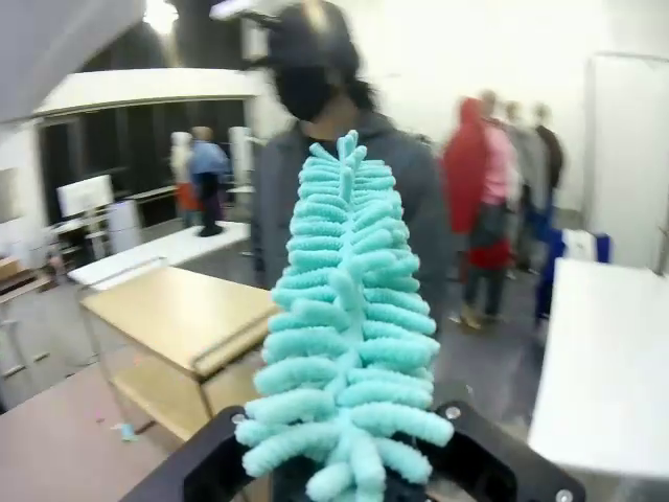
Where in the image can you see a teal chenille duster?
[344,344]

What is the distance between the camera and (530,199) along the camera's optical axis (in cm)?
286.5

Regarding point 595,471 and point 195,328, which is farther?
point 595,471

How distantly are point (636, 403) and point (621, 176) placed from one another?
3.118m

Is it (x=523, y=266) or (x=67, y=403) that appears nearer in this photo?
(x=67, y=403)

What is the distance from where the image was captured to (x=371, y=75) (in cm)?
453.4

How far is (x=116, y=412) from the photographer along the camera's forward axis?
77.0cm

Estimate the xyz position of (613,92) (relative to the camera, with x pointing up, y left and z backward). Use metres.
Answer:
(1.534, -2.527, -2.496)

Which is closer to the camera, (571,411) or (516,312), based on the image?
(571,411)

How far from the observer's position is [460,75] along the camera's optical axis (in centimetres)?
395.8

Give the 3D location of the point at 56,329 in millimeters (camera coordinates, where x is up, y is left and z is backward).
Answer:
(-665, 2704, -2923)

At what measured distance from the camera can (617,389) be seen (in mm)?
680

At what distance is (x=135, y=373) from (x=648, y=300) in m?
1.577

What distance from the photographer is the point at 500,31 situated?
348.1 centimetres

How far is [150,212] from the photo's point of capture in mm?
5820

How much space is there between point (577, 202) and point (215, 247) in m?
4.021

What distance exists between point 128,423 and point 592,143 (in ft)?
12.619

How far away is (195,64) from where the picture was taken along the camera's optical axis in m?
5.346
